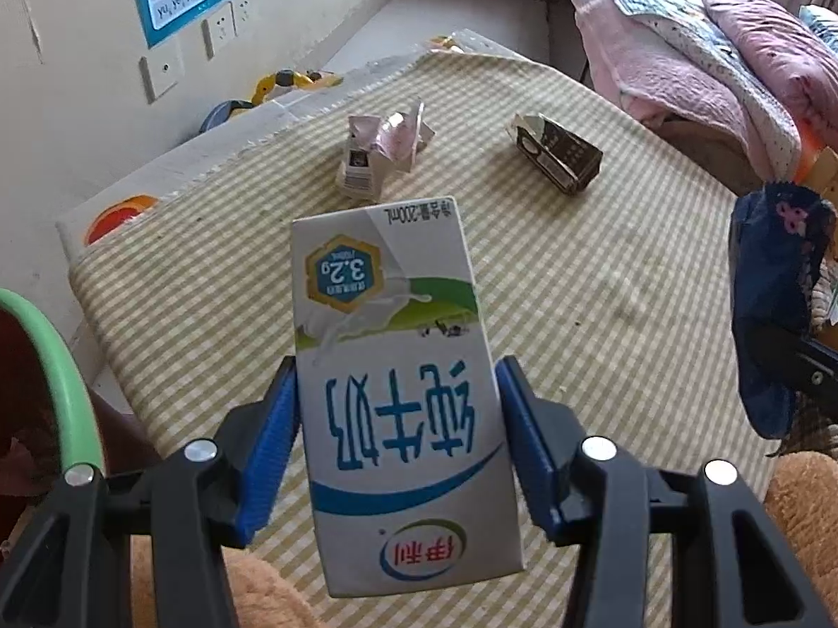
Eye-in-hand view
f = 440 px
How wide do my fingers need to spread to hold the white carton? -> 5.0 centimetres
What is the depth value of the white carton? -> 10.5 centimetres
